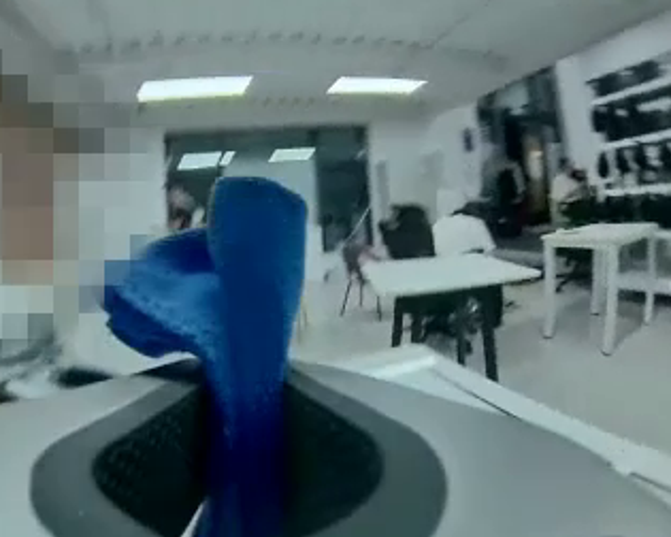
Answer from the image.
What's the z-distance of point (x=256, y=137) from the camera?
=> I'd estimate 4.327 meters.
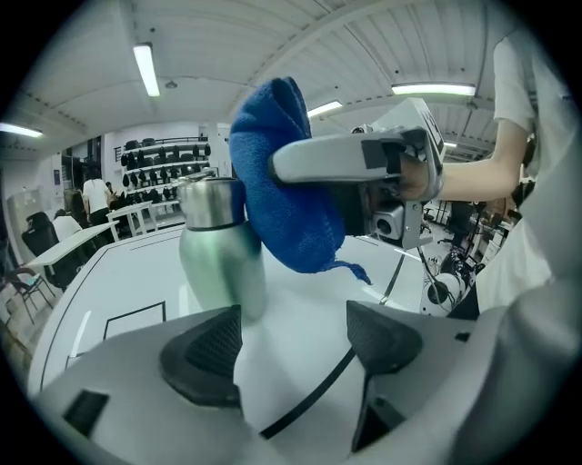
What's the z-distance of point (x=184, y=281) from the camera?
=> I'd estimate 0.170 meters.
